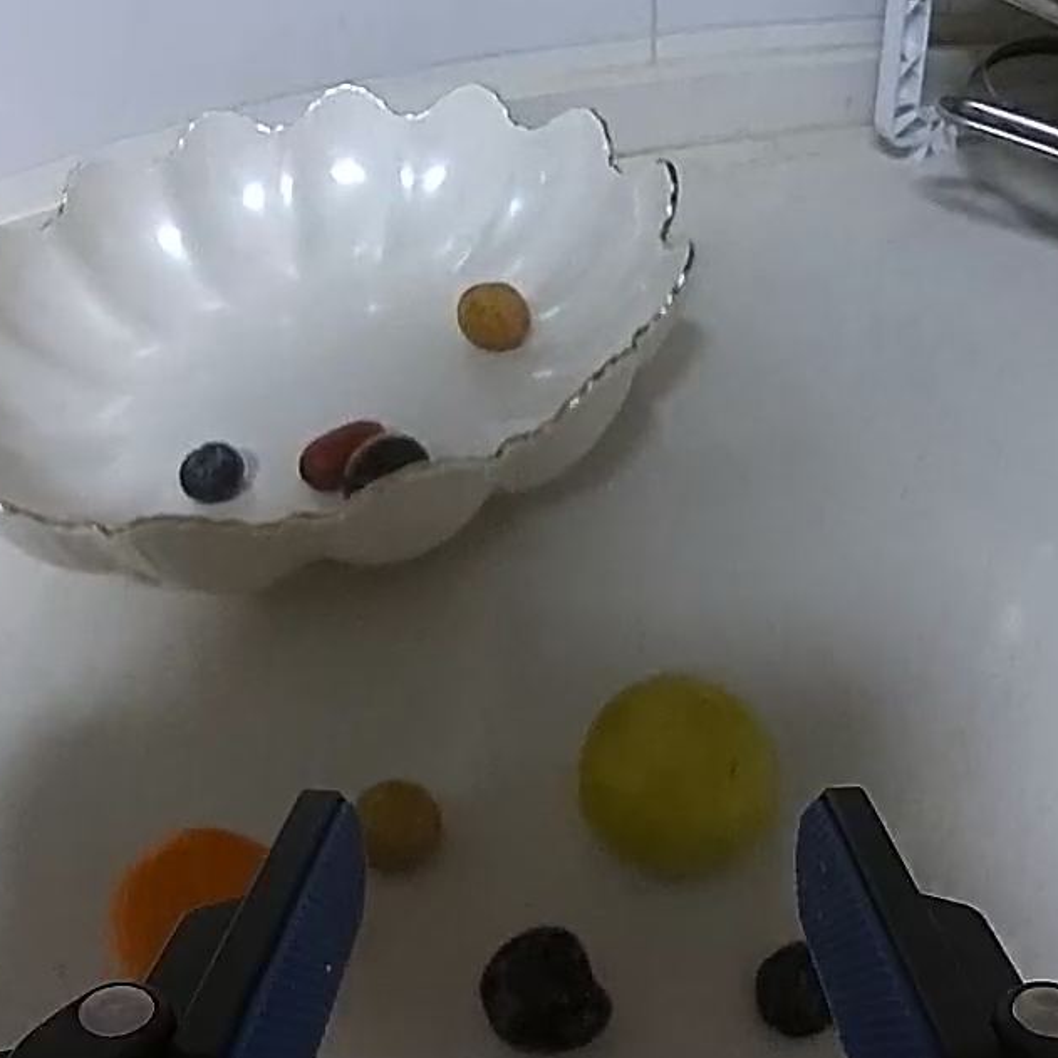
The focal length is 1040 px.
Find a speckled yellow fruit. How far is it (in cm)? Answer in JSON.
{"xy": [671, 775], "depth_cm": 22.5}
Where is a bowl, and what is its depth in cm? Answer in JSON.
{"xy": [252, 284], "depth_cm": 43.0}
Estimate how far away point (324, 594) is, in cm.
31.7
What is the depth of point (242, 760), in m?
0.28
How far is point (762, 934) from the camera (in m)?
0.23
